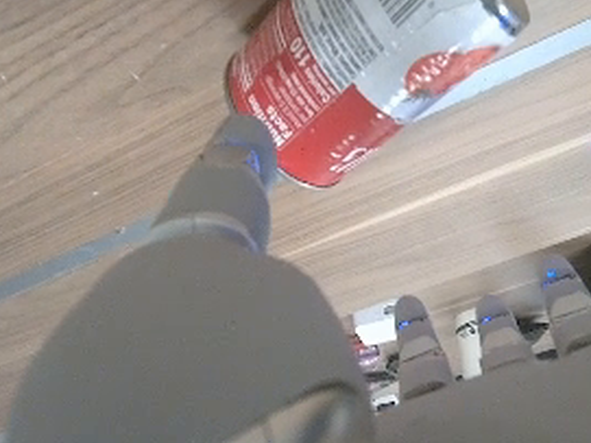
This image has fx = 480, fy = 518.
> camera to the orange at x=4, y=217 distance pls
Not in frame.
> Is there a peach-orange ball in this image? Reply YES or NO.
NO.
> Give a pixel on a soup can, and its distance along the optical axis in millimeters.
x=376, y=18, 152 millimeters
> How far is the spot at x=53, y=151 away from the spot at x=62, y=20?
About 81 millimeters.
